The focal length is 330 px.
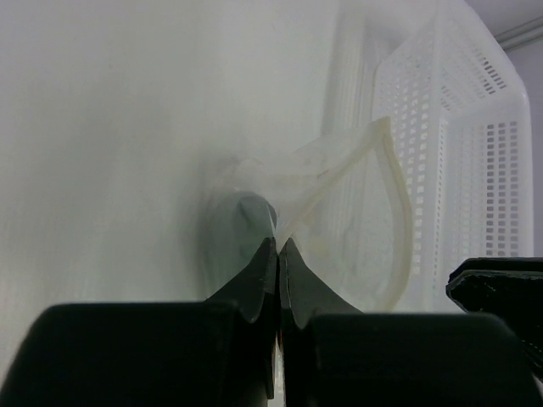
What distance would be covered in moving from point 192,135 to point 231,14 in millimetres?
121

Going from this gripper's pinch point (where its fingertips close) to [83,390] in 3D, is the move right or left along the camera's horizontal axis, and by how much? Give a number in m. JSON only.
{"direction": "left", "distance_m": 0.018}

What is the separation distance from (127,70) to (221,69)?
7.9 cm

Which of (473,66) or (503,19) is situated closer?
(473,66)

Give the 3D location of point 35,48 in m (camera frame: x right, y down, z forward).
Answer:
(-0.148, -0.096, 0.202)

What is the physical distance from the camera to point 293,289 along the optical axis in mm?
88

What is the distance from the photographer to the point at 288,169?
12.37 inches

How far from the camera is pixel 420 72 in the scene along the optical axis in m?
0.331

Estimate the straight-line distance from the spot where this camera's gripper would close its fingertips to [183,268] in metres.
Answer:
0.126

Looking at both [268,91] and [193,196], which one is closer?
[193,196]

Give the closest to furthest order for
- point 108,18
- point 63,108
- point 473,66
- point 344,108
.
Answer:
1. point 63,108
2. point 108,18
3. point 344,108
4. point 473,66

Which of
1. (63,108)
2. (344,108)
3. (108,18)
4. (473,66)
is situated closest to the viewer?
(63,108)

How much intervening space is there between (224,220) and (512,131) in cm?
44.3

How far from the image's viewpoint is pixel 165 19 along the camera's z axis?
0.255 m

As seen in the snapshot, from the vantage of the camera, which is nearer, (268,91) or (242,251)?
(242,251)

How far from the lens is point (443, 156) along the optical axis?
51.0 centimetres

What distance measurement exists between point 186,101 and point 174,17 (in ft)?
0.221

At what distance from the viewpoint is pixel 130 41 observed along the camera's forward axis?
23.7cm

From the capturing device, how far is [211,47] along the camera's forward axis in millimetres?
278

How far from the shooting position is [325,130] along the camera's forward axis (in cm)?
35.6

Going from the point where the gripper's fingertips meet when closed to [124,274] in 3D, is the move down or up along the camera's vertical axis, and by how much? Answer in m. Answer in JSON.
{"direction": "down", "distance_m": 0.028}

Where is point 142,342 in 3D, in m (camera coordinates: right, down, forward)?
(-0.013, 0.014, 0.032)

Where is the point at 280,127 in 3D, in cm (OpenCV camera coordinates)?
(0.4, -7.3, 31.8)

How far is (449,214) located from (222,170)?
37.6 centimetres

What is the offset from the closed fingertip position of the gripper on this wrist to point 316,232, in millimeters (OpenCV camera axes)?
(40, 10, 186)

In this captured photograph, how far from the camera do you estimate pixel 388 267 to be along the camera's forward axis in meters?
0.381

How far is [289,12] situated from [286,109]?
106 mm
